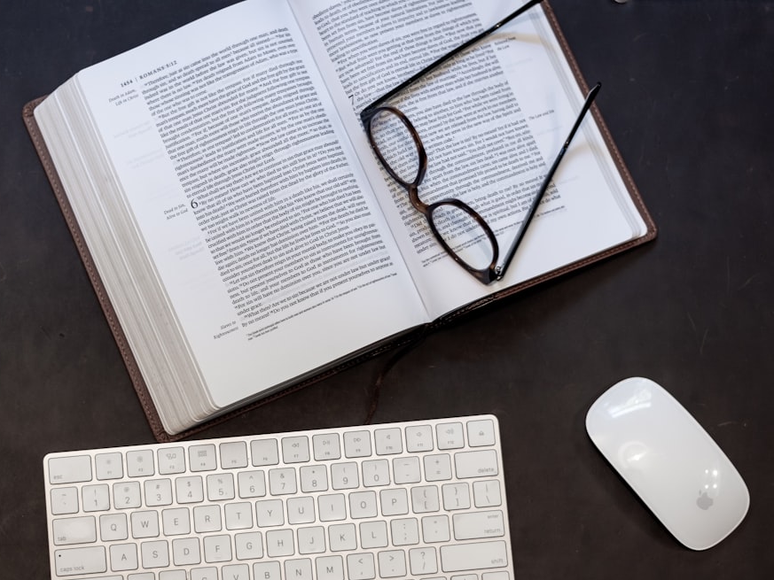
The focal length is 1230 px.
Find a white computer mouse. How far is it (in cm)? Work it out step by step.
Pixel: (669, 460)
Edge pixels: (607, 390), (730, 531)
Apparent size = sqrt((730 - 607)**2 + (531 - 390)**2) = 187 px
Real size ~ 11.4 cm
Distance = focal length * real size / apparent size = 1230 * 11.4 / 187 = 75.0 cm
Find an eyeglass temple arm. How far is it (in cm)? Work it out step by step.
Pixel: (545, 184)
Edge pixels: (496, 280), (598, 83)
Apparent size = sqrt((598 - 496)**2 + (280 - 83)**2) = 222 px
Real size ~ 13.5 cm
Distance = focal length * real size / apparent size = 1230 * 13.5 / 222 = 74.8 cm
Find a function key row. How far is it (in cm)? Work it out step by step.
Pixel: (271, 451)
Edge pixels: (48, 472), (491, 433)
Apparent size = sqrt((491 - 48)**2 + (472 - 433)**2) = 445 px
Real size ~ 26.8 cm
Distance = focal length * real size / apparent size = 1230 * 26.8 / 445 = 74.1 cm
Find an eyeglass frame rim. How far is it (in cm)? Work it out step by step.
Pixel: (433, 206)
Edge pixels: (374, 109), (493, 281)
Apparent size = sqrt((493 - 374)**2 + (281 - 109)**2) = 209 px
Real size ~ 12.6 cm
Distance = focal length * real size / apparent size = 1230 * 12.6 / 209 = 74.2 cm
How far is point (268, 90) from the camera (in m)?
0.737
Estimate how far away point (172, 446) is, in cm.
73.8
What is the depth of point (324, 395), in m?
0.759
